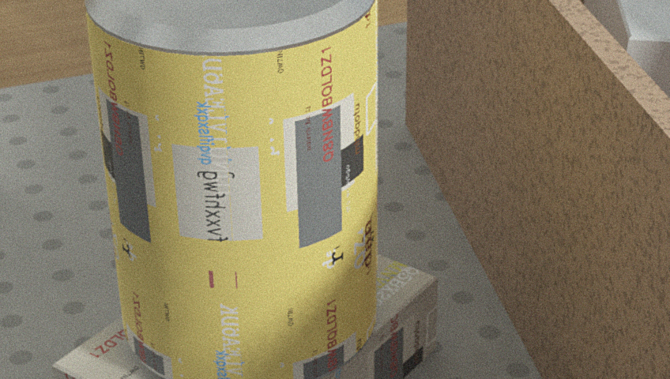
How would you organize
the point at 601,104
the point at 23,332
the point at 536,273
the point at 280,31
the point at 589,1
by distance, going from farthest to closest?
the point at 589,1 → the point at 23,332 → the point at 536,273 → the point at 601,104 → the point at 280,31

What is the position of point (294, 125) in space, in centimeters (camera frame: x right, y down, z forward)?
(-1.0, -1.5, 32.8)

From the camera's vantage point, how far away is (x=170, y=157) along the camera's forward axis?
0.332m

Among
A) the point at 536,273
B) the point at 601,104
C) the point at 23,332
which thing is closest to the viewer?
the point at 601,104

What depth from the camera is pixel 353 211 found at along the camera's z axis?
355 millimetres

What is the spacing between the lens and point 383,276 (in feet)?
1.380

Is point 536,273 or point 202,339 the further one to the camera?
point 536,273

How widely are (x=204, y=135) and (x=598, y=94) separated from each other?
102mm

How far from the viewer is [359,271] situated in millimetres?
367

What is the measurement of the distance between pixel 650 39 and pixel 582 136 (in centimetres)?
6.6

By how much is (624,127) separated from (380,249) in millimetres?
167

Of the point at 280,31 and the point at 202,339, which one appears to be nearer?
the point at 280,31

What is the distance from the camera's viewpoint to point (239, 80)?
318 mm

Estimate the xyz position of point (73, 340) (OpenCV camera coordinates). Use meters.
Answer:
(-0.085, 0.049, 0.443)

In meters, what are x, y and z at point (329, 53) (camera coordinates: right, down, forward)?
(-0.001, -0.033, 0.325)

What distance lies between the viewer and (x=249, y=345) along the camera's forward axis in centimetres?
35.8

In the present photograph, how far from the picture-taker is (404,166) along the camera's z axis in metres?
0.536

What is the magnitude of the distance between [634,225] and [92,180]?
260 mm

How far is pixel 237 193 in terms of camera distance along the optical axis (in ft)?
1.096

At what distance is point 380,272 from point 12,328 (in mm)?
125

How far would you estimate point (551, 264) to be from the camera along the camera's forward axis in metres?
0.401

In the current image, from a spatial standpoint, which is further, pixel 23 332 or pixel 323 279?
pixel 23 332

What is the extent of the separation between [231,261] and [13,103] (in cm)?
27.5
